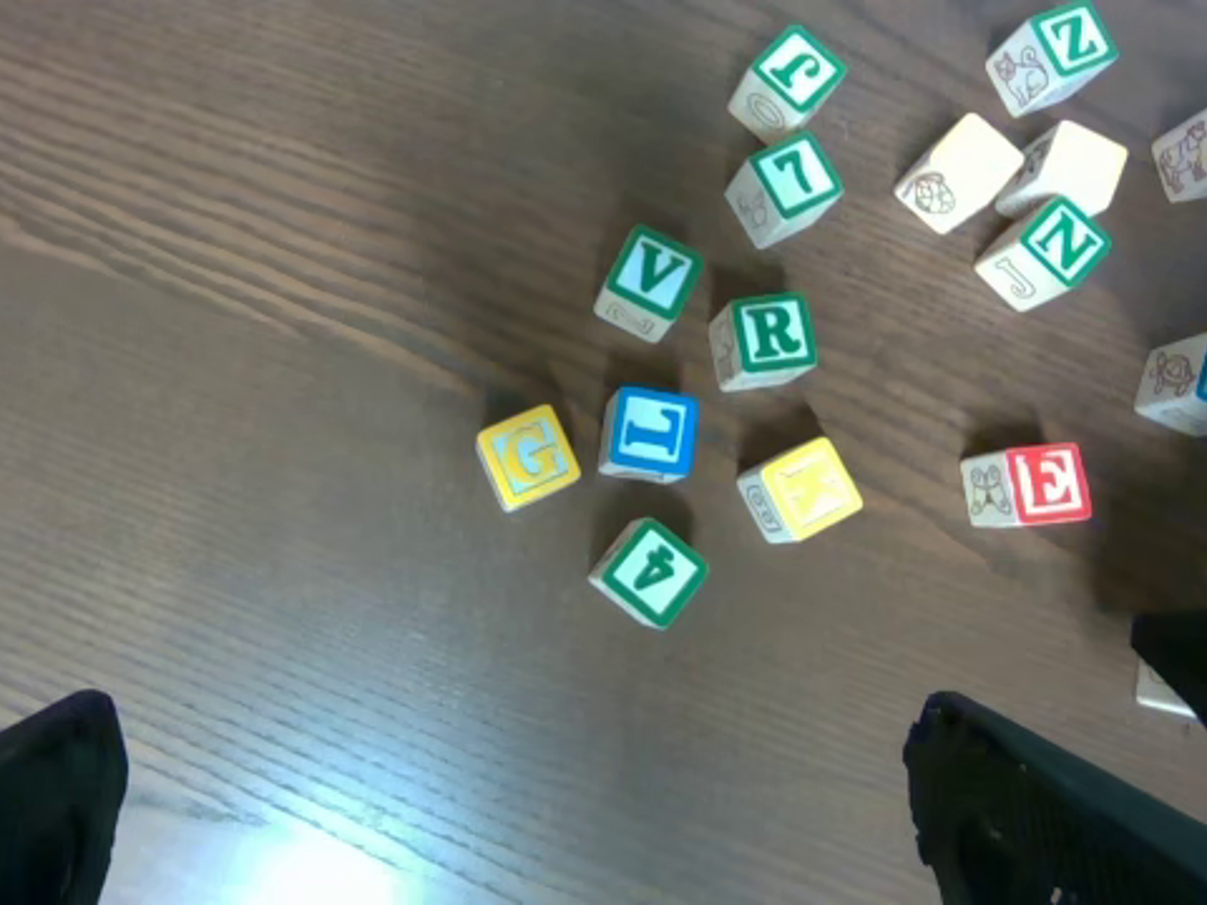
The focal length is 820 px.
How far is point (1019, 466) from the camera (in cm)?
31.0
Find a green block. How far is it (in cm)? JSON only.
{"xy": [785, 79], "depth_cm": 32.8}
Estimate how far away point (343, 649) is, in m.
0.32
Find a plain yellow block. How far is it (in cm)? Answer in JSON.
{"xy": [803, 491], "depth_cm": 30.5}
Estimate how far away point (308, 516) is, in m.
0.33
